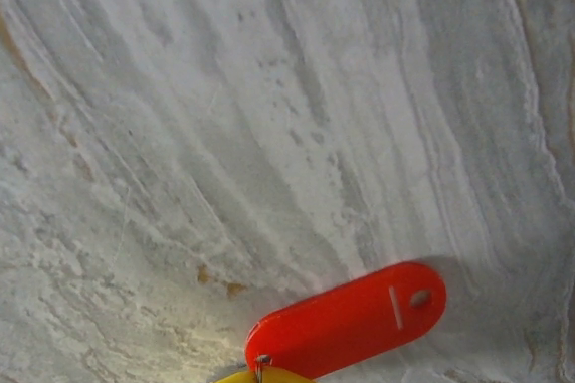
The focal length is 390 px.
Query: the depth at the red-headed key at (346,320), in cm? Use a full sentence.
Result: The picture puts the red-headed key at (346,320) at a depth of 9.1 cm.
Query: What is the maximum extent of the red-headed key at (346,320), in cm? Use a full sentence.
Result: In real life, the red-headed key at (346,320) is about 5.0 cm long.
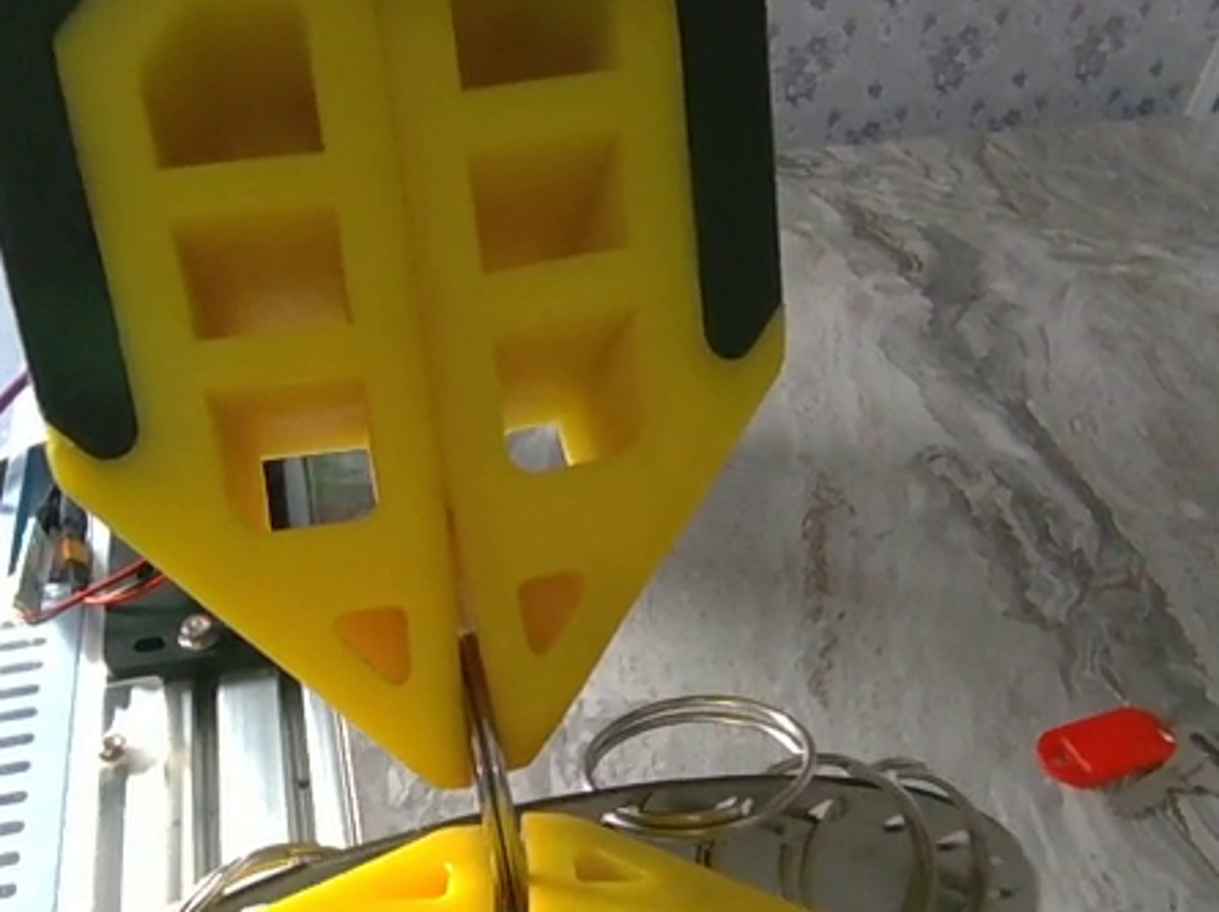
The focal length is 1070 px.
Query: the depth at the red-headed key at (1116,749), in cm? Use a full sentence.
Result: The picture puts the red-headed key at (1116,749) at a depth of 35.3 cm.
